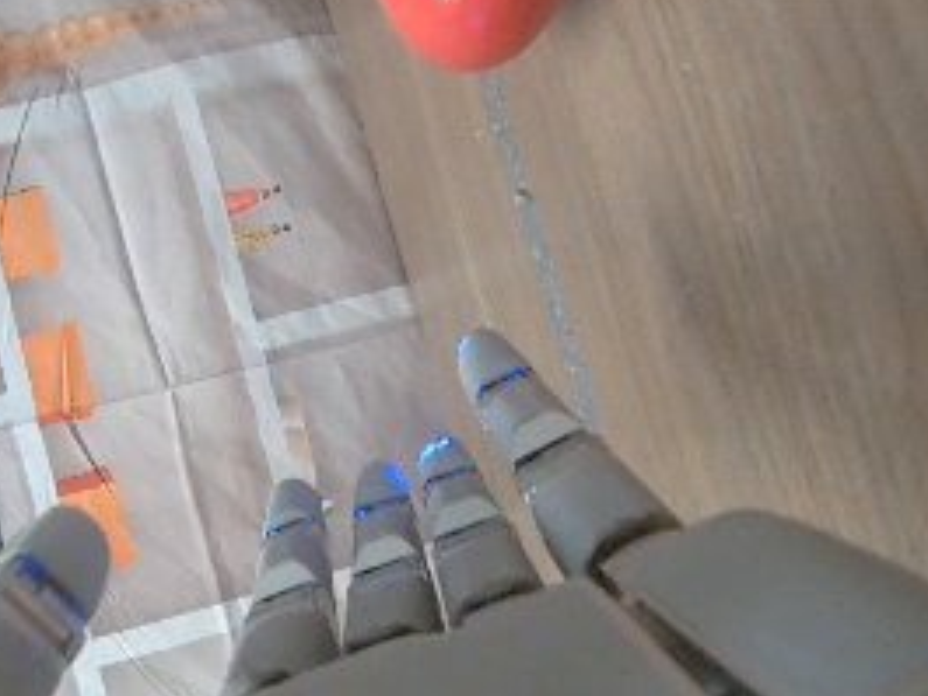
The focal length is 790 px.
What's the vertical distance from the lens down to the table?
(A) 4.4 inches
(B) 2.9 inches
A
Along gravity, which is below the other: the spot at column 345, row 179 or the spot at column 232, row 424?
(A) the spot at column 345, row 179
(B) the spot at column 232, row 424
A
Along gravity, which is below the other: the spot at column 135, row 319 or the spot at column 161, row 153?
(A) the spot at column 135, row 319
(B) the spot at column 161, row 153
B
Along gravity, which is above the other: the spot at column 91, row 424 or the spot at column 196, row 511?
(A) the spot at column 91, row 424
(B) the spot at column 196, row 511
A
